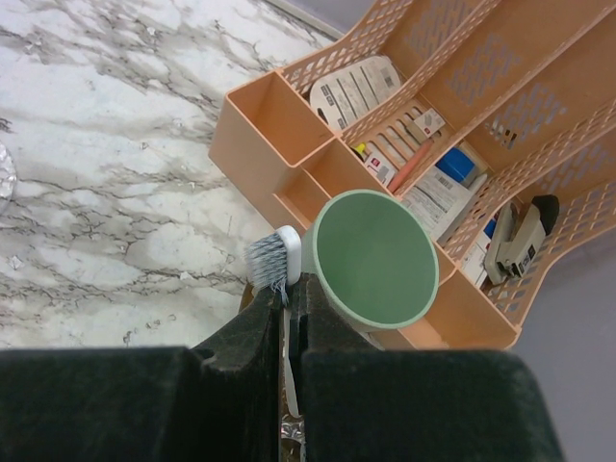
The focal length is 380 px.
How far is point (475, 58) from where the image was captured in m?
0.465

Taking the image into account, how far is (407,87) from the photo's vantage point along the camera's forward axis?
41.1 centimetres

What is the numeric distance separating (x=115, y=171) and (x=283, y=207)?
0.154 metres

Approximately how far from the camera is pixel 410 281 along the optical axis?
25.0cm

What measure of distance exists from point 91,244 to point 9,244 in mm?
55

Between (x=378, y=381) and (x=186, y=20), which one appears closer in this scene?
(x=378, y=381)

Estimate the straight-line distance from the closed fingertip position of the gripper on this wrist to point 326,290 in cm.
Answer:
5.5

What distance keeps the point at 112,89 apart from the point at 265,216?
0.194 m

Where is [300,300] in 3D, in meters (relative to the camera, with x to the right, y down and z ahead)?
(-0.003, 0.020, 0.109)

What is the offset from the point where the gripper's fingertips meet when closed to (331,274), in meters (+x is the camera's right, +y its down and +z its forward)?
(0.025, 0.018, 0.177)

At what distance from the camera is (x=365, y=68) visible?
483 millimetres

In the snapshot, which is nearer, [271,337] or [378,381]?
[378,381]

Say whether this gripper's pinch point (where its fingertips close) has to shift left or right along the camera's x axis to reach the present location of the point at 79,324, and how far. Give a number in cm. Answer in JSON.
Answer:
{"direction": "left", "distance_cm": 16.6}

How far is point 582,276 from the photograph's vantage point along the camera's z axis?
0.449m

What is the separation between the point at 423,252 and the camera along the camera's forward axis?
0.247 m

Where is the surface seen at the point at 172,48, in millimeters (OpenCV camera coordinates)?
(-152, -204, 416)

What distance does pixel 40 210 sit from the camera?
300 mm

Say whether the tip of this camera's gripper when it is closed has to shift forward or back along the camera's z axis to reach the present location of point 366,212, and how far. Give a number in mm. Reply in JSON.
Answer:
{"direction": "forward", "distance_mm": 105}

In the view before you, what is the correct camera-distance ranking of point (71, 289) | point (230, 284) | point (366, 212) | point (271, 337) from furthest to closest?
point (230, 284)
point (71, 289)
point (366, 212)
point (271, 337)

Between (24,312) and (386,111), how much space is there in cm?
40.2

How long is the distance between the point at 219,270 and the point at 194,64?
23.9 centimetres

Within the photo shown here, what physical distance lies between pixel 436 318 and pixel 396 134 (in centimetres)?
24.8

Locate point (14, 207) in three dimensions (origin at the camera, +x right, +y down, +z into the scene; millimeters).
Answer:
(-231, -20, 294)

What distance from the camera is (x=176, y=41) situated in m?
0.421

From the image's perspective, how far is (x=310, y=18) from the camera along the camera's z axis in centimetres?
53.6

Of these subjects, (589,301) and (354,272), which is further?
(589,301)

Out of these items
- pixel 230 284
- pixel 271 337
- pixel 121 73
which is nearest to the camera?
pixel 271 337
